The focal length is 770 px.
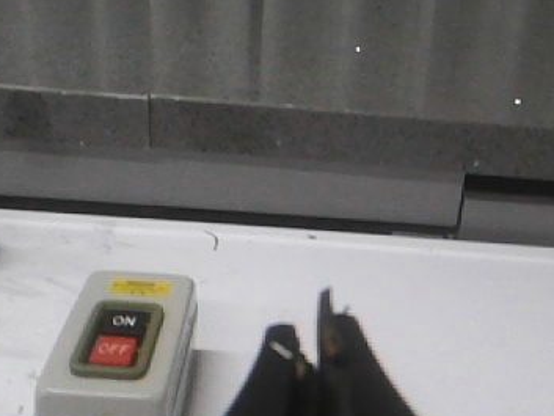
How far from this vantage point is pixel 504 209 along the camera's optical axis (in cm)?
55.3

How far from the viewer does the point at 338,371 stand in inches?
3.77

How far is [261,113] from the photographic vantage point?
1.699ft

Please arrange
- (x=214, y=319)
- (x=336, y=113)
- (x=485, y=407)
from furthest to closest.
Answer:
(x=336, y=113)
(x=214, y=319)
(x=485, y=407)

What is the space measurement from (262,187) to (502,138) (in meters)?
0.17

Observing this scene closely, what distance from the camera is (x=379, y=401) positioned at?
0.09 meters

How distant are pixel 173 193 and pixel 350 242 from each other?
13.4 cm

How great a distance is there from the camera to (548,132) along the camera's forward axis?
50.9 cm

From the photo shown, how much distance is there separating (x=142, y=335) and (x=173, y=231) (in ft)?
0.65

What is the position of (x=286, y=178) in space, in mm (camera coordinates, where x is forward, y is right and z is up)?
(555, 7, 22)

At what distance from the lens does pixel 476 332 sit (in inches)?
18.24

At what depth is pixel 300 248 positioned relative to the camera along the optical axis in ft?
1.77

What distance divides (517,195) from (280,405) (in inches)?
19.35

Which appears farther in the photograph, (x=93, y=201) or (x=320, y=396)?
(x=93, y=201)

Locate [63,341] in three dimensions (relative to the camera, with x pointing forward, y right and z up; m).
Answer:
(0.354, -0.095, -0.059)

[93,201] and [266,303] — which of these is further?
[93,201]

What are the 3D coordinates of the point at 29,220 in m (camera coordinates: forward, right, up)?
(0.554, -0.175, -0.008)

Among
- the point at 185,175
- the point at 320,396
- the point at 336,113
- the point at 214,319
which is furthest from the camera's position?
the point at 185,175

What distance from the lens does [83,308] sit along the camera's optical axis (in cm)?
37.7

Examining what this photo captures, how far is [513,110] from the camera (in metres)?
0.54

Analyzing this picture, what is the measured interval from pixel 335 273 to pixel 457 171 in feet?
0.36

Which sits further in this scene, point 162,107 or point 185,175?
point 185,175

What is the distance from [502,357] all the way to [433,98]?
19.9 cm
